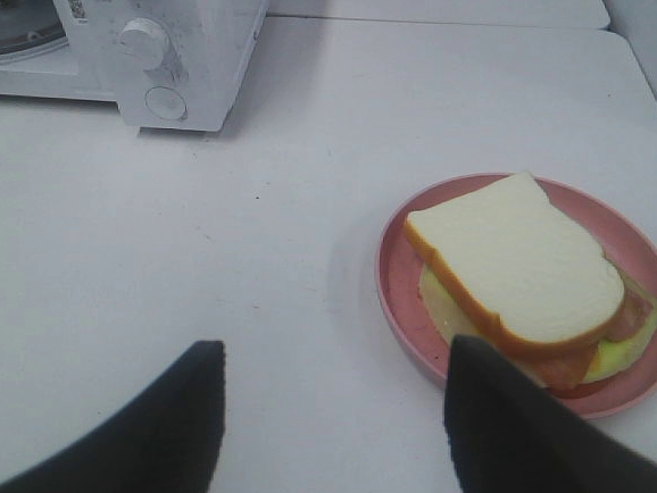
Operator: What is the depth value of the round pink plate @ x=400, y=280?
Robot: 41.7 cm
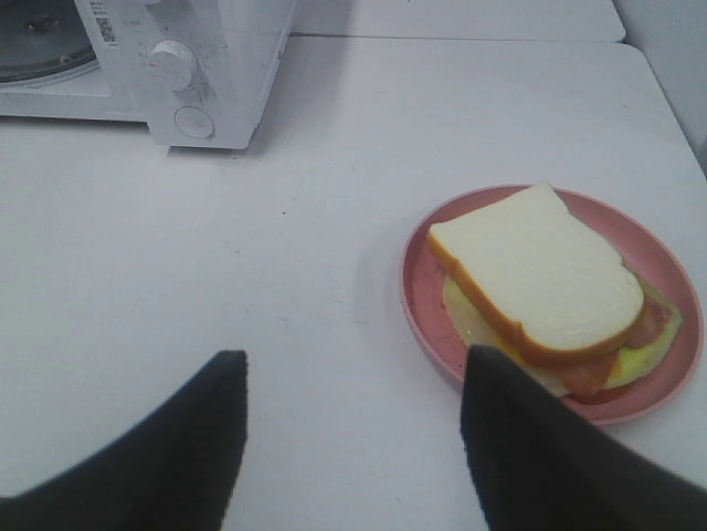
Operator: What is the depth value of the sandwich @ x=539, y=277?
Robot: 36.4 cm
